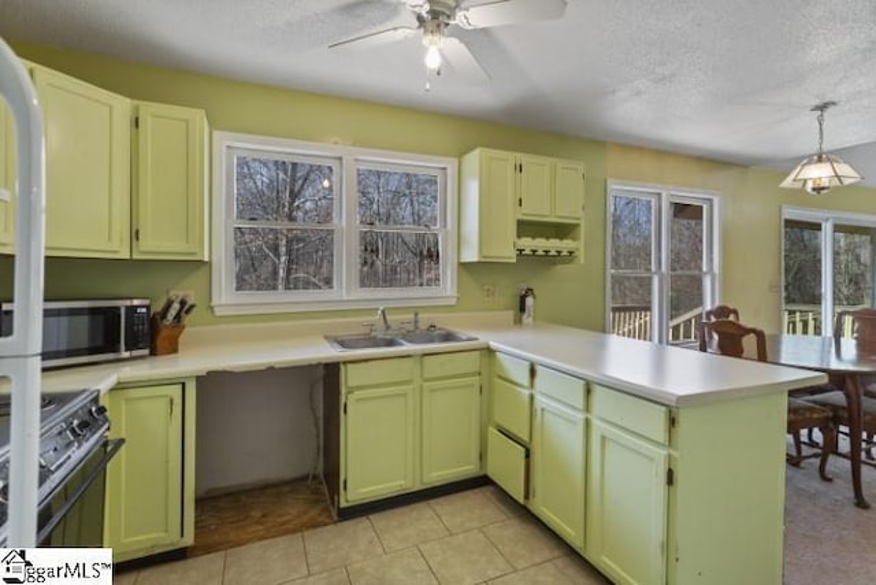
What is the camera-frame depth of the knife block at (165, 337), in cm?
214.8
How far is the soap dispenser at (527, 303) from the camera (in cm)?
329.7
